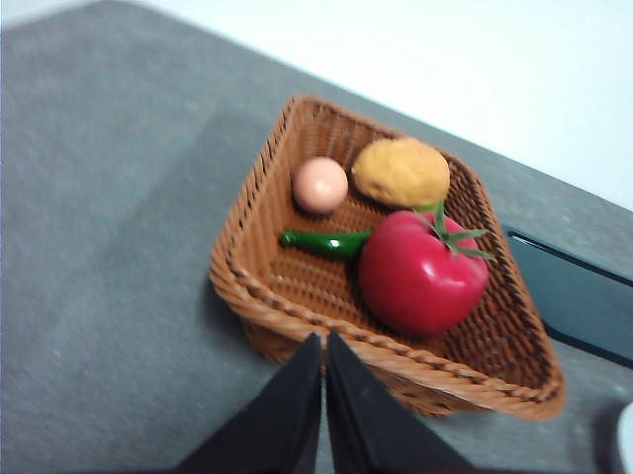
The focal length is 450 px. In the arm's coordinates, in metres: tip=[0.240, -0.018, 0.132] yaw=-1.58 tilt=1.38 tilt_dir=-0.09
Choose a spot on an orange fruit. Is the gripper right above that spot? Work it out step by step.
Orange fruit: at (401, 171)
Spot straight below the gripper: below the image
Gap right in the image ≈ 0.084 m
Gap up in the image ≈ 0.261 m
Image right, in the arm's axes = (cos(yaw), sin(yaw)) = (cos(-1.58), sin(-1.58)) = (-0.009, -1.000)
Image up, in the arm's axes = (-sin(yaw), cos(yaw)) = (1.000, -0.009)
Move = gap right × image right + gap up × image up = 0.084 × (-0.009, -1.000) + 0.261 × (1.000, -0.009) = (0.260, -0.086) m
New position = tip + move = (0.240, -0.018) + (0.260, -0.086) = (0.500, -0.104) m
Distance to move = √(0.260² + (-0.086)²) = 0.274 m
Lined up (within 0.02 m)? 0.274 ≥ 0.02, so no
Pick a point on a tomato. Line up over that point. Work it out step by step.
Tomato: at (421, 271)
Spot straight below the gripper: below the image
Gap right in the image ≈ 0.073 m
Gap up in the image ≈ 0.115 m
Image right, in the arm's axes = (cos(yaw), sin(yaw)) = (cos(-1.58), sin(-1.58)) = (-0.009, -1.000)
Image up, in the arm's axes = (-sin(yaw), cos(yaw)) = (1.000, -0.009)
Move = gap right × image right + gap up × image up = 0.073 × (-0.009, -1.000) + 0.115 × (1.000, -0.009) = (0.114, -0.074) m
New position = tip + move = (0.240, -0.018) + (0.114, -0.074) = (0.354, -0.092) m
Distance to move = √(0.114² + (-0.074)²) = 0.136 m
Lined up already (within 0.02 m)? 0.136 ≥ 0.02, so no
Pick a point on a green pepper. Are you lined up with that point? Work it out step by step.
Green pepper: at (325, 242)
Spot straight below the gripper: below the image
Gap right in the image ≈ 0.031 m
Gap up in the image ≈ 0.176 m
Image right, in the arm's axes = (cos(yaw), sin(yaw)) = (cos(-1.58), sin(-1.58)) = (-0.009, -1.000)
Image up, in the arm's axes = (-sin(yaw), cos(yaw)) = (1.000, -0.009)
Move = gap right × image right + gap up × image up = 0.031 × (-0.009, -1.000) + 0.176 × (1.000, -0.009) = (0.176, -0.033) m
New position = tip + move = (0.240, -0.018) + (0.176, -0.033) = (0.416, -0.051) m
Distance to move = √(0.176² + (-0.033)²) = 0.179 m
Lined up (within 0.02 m)? 0.179 ≥ 0.02, so no
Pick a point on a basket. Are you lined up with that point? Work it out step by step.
Basket: at (297, 285)
Spot straight below the gripper: below the image
Gap right in the image ≈ 0.019 m
Gap up in the image ≈ 0.144 m
Image right, in the arm's axes = (cos(yaw), sin(yaw)) = (cos(-1.58), sin(-1.58)) = (-0.009, -1.000)
Image up, in the arm's axes = (-sin(yaw), cos(yaw)) = (1.000, -0.009)
Move = gap right × image right + gap up × image up = 0.019 × (-0.009, -1.000) + 0.144 × (1.000, -0.009) = (0.144, -0.020) m
New position = tip + move = (0.240, -0.018) + (0.144, -0.020) = (0.384, -0.038) m
Distance to move = √(0.144² + (-0.020)²) = 0.145 m
Lined up (within 0.02 m)? 0.145 ≥ 0.02, so no
